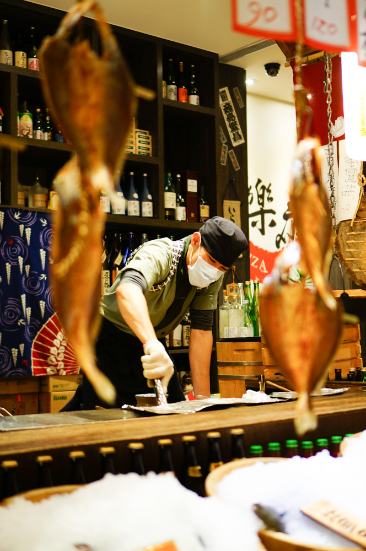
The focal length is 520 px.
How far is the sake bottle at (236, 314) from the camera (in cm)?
367.4
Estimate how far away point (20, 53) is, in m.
3.32
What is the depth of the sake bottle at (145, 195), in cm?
379.9
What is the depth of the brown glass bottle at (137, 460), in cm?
111.4
